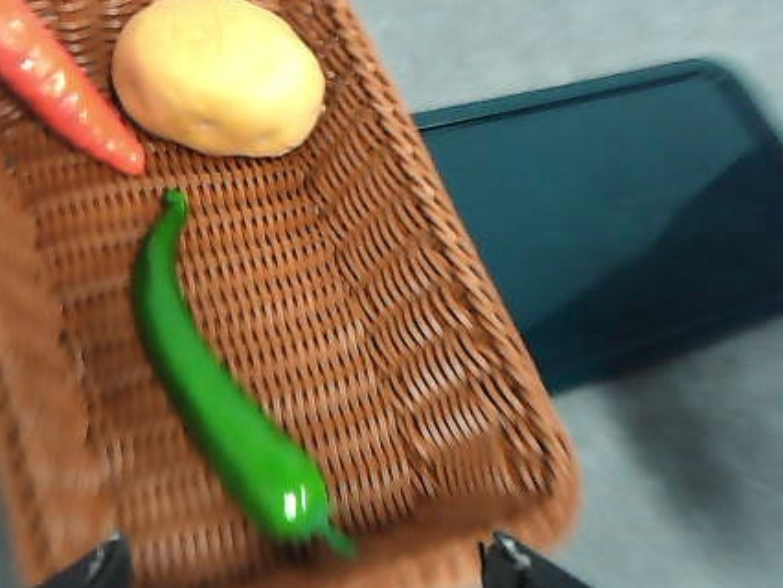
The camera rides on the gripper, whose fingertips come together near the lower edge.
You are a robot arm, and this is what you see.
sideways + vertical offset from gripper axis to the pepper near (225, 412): The in-plane displacement from the gripper axis to the pepper near (225, 412) amounts to 0.031 metres left and 0.043 metres down.
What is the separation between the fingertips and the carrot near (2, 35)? The gap between the jaw tips and the carrot near (2, 35) is about 0.274 metres.
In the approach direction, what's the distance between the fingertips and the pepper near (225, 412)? The approach depth from the fingertips to the pepper near (225, 412) is about 0.172 metres.
